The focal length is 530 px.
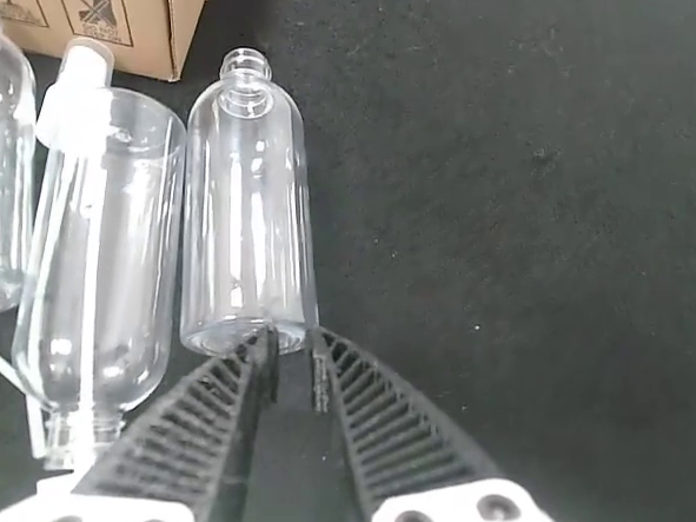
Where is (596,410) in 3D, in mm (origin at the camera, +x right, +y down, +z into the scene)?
(88, 53, 195)

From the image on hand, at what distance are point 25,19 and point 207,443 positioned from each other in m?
0.180

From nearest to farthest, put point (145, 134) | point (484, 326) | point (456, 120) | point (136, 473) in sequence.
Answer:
point (136, 473)
point (145, 134)
point (484, 326)
point (456, 120)

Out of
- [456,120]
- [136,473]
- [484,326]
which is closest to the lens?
[136,473]

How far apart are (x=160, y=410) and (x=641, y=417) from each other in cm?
17.3

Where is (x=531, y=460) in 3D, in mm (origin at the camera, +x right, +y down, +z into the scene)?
(62, 67, 184)

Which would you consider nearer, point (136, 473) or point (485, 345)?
point (136, 473)

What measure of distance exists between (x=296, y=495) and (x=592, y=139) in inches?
7.72

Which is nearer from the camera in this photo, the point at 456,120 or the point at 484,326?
the point at 484,326

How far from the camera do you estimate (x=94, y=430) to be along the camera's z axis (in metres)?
0.144

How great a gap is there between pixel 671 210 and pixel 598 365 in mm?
85

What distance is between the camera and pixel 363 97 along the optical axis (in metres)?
0.233

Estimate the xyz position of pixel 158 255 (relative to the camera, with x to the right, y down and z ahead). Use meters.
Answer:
(-0.059, -0.002, 0.166)

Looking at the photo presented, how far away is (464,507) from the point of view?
0.078 metres

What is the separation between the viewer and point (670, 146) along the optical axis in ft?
0.827

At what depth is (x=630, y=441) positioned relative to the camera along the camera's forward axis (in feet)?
0.633

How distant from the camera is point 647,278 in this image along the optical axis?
22.1 centimetres

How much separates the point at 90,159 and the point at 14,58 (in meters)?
0.053

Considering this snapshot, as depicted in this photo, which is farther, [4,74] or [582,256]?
[582,256]

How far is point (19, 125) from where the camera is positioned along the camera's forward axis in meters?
0.177

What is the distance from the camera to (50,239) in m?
0.157

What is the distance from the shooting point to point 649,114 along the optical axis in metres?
0.258
